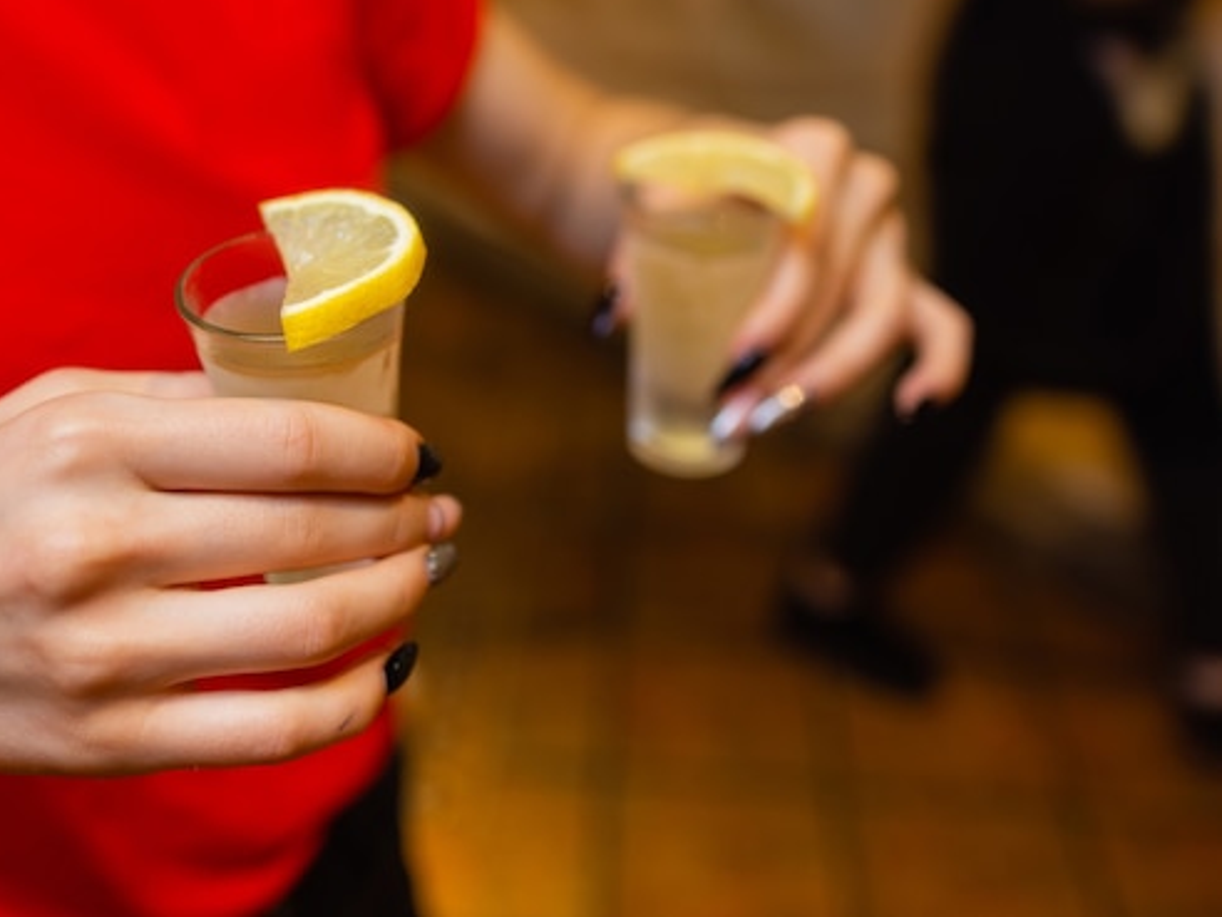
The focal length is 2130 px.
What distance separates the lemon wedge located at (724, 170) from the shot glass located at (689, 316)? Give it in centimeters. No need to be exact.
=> 5 cm
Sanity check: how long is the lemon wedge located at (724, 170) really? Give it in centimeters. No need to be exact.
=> 5 cm
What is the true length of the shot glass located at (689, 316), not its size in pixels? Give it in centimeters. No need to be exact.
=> 7 cm
